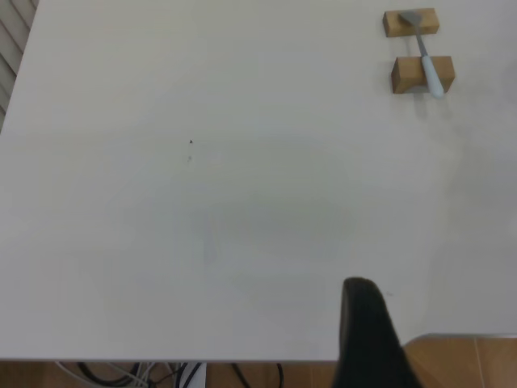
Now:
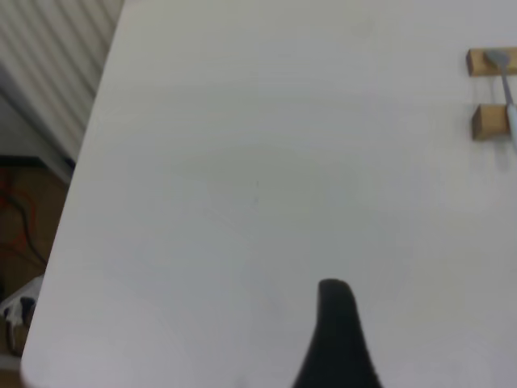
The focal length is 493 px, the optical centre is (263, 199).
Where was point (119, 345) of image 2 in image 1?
[48, 306]
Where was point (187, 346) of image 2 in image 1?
[122, 301]
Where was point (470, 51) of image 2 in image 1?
[386, 13]
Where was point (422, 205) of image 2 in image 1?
[350, 152]
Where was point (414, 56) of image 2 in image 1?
[335, 20]
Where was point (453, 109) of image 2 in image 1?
[374, 66]
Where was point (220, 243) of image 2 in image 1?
[154, 200]
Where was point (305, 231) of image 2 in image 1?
[239, 183]
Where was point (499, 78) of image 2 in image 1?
[414, 37]
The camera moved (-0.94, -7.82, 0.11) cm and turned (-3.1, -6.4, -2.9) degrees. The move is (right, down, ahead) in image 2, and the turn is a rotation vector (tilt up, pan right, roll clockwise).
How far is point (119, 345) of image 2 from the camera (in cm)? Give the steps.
Match in image 1: (48, 306)
Lens distortion: small
With the camera's turn undone = (48, 306) rotated by (3.1, 6.4, 2.9) degrees = (108, 266)
Parallax in y = 266 - 345 = -79 px
Pixels from centre = 266 - 199 = 67 px
Depth = (focal length · move down - pixels from centre · move ahead) / parallax = (493 · (-7.82) - 67 · 0.11) / (-79) = (-3855.26 - 7.37) / (-79) = -3862.63 / (-79) = 48.9 cm
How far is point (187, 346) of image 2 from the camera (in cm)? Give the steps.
Match in image 1: (122, 301)
Lens distortion: small
With the camera's turn undone = (122, 301) rotated by (3.1, 6.4, 2.9) degrees = (177, 266)
Parallax in y = 266 - 346 = -80 px
Pixels from centre = 266 - 199 = 67 px
Depth = (focal length · move down - pixels from centre · move ahead) / parallax = (493 · (-7.82) - 67 · 0.11) / (-80) = (-3855.26 - 7.37) / (-80) = -3862.63 / (-80) = 48.3 cm
